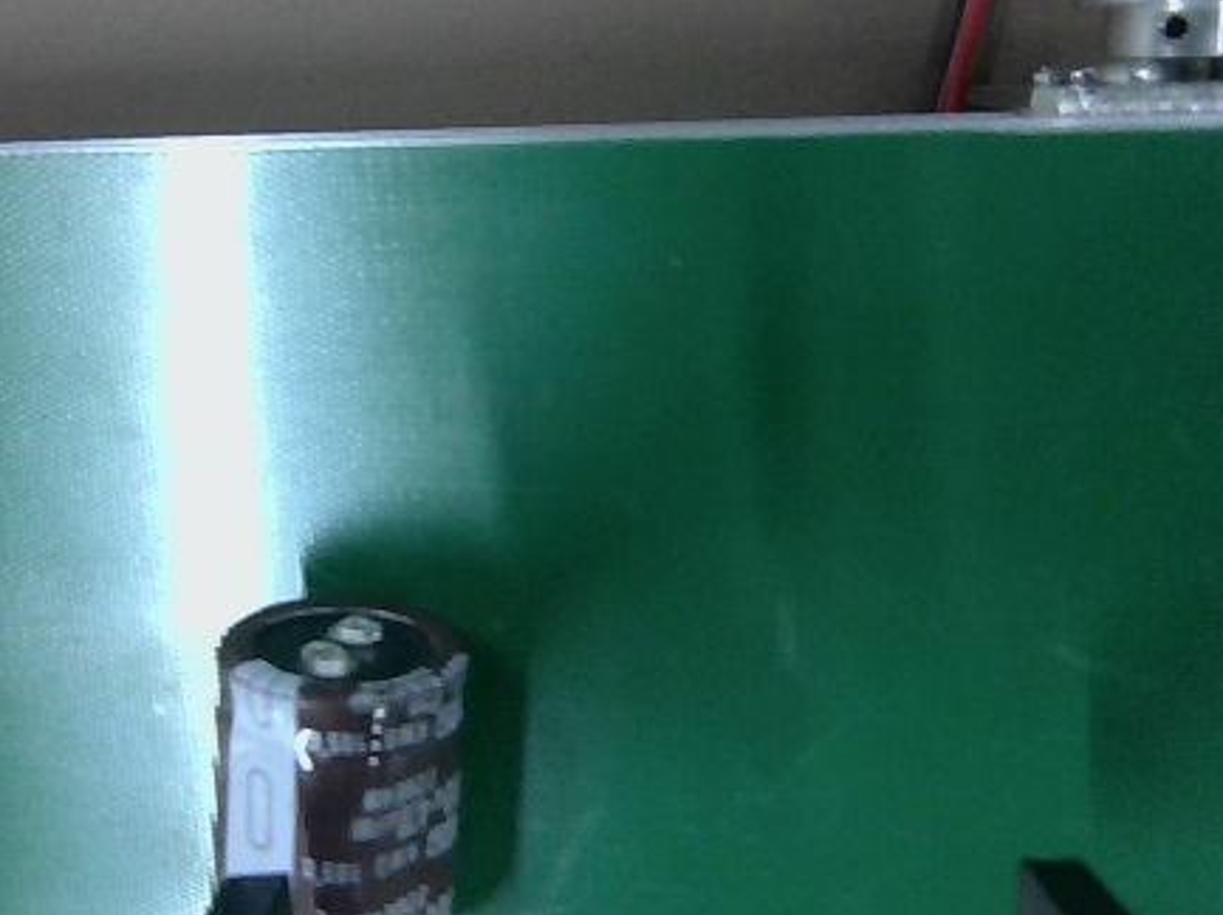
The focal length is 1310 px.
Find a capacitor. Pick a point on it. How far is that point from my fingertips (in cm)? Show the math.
Where the fingertips would meet: at (647, 906), depth ≈ 16.0 cm
Capacitor: at (337, 707), depth ≈ 15.0 cm
Forward = object depth − fingertip depth = 15.0 − 16.0 = -1.0 cm
Right of the fingertips ≈ -3.6 cm
Down from the fingertips ≈ -2.6 cm
Straight-line distance = √(forward² + right² + down²) = √((-1.0)² + (-3.6)² + (-2.6)²) = 4.6 cm
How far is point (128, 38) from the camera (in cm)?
22.7
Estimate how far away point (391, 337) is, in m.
0.164
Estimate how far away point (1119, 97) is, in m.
0.145
